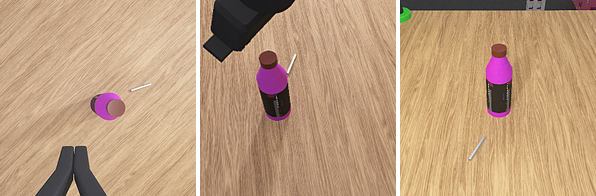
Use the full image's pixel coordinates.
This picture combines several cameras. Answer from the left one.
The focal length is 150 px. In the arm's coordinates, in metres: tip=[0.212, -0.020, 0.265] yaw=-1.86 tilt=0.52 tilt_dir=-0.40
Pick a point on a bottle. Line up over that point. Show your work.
Bottle: at (111, 106)
Going straight down, the gripper lands at: (75, 115)
Error right in the picture ≈ 0.059 m
Error up in the picture ≈ 0.032 m
Picture right, in the arm's axes = (cos(yaw), sin(yaw)) = (cos(-1.86), sin(-1.86)) = (-0.285, -0.958)
Picture up, in the arm's axes = (-sin(yaw), cos(yaw)) = (0.958, -0.285)
Move = error right * picture right + error up * picture up = 0.059 * (-0.285, -0.958) + 0.032 * (0.958, -0.285) = (0.014, -0.066) m
Goal = tip + move = (0.212, -0.020) + (0.014, -0.066) = (0.226, -0.086) m
Distance to move = sqrt(0.014^2 + (-0.066)^2) = 0.067 m
Already lined up (within 0.02 m)? 0.067 >= 0.02, so no
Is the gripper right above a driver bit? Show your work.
Driver bit: at (140, 87)
Going straight down, the gripper lands at: (75, 115)
Error right in the picture ≈ 0.180 m
Error up in the picture ≈ 0.074 m
Picture right, in the arm's axes = (cos(yaw), sin(yaw)) = (cos(-1.86), sin(-1.86)) = (-0.285, -0.958)
Picture up, in the arm's axes = (-sin(yaw), cos(yaw)) = (0.958, -0.285)
Move = error right * picture right + error up * picture up = 0.180 * (-0.285, -0.958) + 0.074 * (0.958, -0.285) = (0.020, -0.194) m
Goal = tip + move = (0.212, -0.020) + (0.020, -0.194) = (0.232, -0.214) m
Distance to move = sqrt(0.020^2 + (-0.194)^2) = 0.195 m
Lined up (within 0.02 m)? 0.195 >= 0.02, so no
